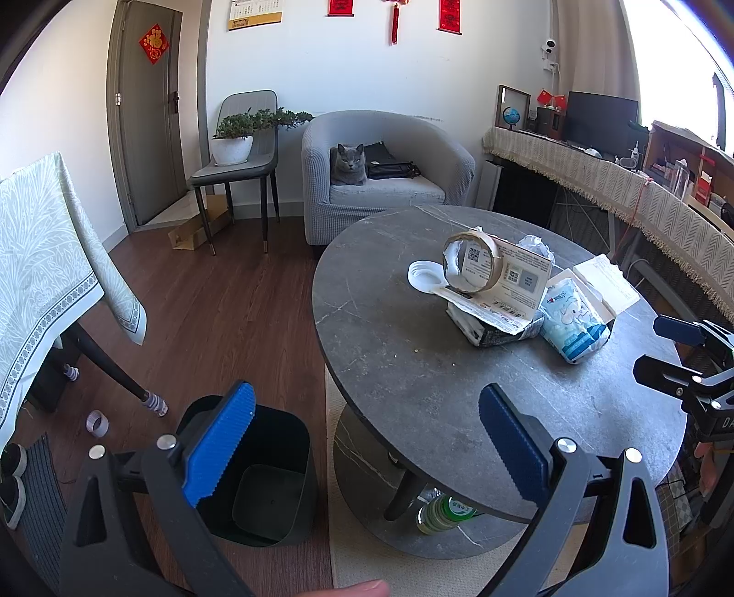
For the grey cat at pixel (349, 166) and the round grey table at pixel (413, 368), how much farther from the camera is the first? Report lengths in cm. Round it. 78
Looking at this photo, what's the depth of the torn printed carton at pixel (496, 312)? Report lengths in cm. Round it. 19
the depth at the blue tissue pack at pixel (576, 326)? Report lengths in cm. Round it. 18
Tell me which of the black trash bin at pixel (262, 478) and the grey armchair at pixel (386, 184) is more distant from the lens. grey armchair
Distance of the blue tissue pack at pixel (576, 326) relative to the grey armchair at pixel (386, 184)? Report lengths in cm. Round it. 105
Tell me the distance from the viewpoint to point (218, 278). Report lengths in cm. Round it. 115
